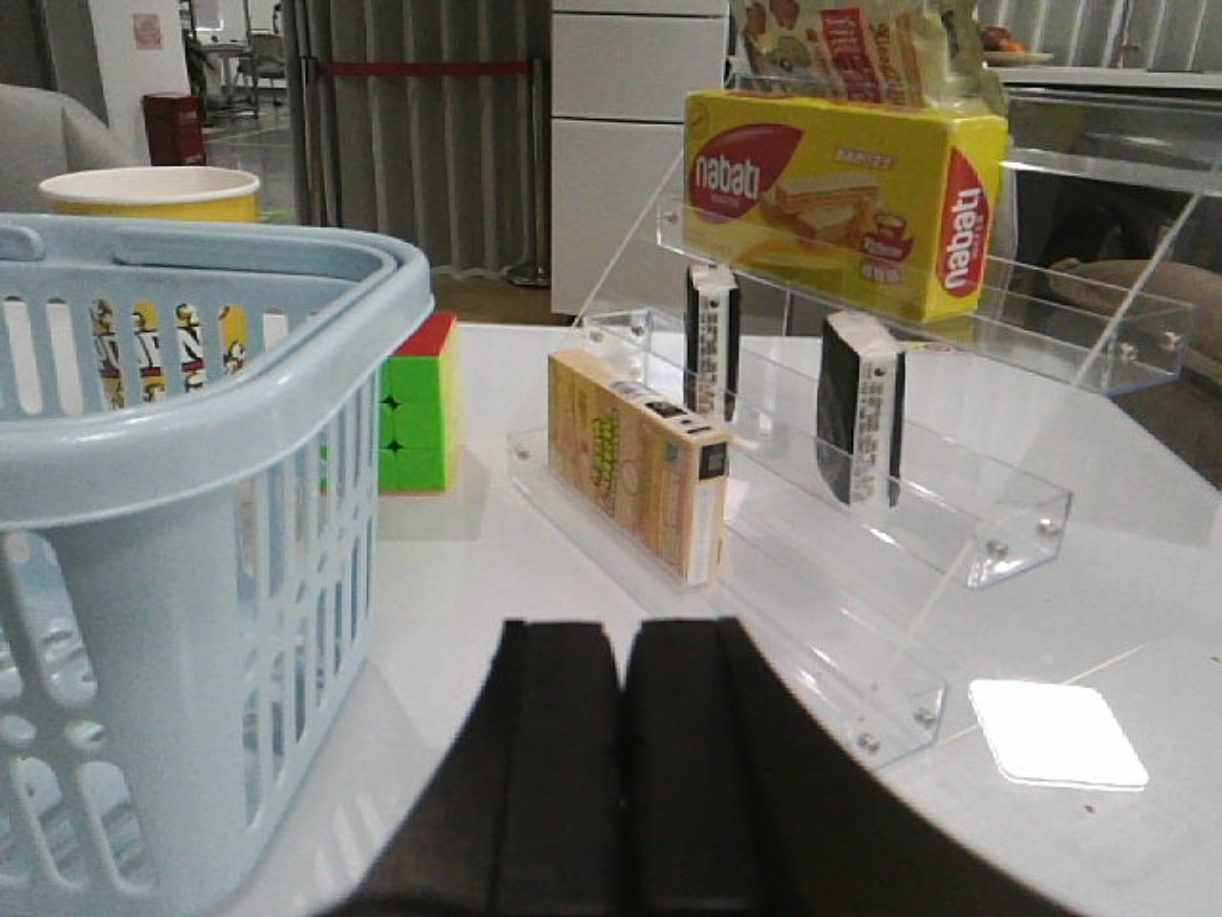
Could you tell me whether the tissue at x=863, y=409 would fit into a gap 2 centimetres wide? no
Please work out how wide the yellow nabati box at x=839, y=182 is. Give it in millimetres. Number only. 90
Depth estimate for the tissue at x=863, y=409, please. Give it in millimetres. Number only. 395
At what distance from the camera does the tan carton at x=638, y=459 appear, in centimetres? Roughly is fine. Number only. 49
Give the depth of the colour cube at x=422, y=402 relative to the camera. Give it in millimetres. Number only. 554
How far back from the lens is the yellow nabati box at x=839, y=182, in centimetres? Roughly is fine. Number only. 46
